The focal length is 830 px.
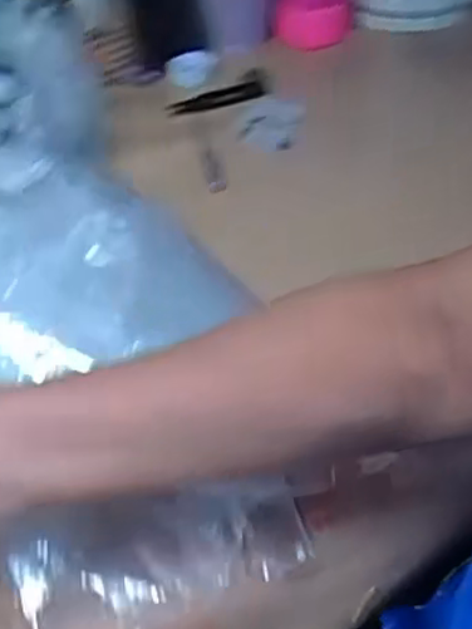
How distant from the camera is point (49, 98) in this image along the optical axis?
2.224 feet

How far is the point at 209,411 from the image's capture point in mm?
366

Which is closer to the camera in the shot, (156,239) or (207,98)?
(156,239)

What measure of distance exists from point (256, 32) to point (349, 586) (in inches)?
27.60

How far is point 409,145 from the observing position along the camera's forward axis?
0.81 m

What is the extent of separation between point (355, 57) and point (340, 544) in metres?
0.58

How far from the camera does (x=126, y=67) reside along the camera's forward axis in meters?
0.86

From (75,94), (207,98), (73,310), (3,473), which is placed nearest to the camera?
(3,473)

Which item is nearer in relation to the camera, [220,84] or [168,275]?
[168,275]

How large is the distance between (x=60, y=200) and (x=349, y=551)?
0.33m

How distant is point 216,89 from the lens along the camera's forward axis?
836mm

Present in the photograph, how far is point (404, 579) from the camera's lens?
489 mm

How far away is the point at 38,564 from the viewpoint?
418 millimetres

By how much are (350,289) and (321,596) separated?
0.642ft

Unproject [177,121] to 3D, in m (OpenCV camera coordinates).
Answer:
(-0.056, -0.183, 0.806)

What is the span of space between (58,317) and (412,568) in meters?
0.27

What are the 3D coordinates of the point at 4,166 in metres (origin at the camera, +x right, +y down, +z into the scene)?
(-0.173, -0.110, 0.625)

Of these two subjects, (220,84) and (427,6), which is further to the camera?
(427,6)

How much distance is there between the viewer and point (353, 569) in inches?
18.44

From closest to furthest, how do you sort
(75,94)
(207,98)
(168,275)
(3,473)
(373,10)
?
(3,473) → (168,275) → (75,94) → (207,98) → (373,10)

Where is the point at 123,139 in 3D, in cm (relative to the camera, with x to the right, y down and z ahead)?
(-10.3, -15.8, 76.9)

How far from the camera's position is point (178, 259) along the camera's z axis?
617 millimetres

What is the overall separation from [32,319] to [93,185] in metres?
0.17
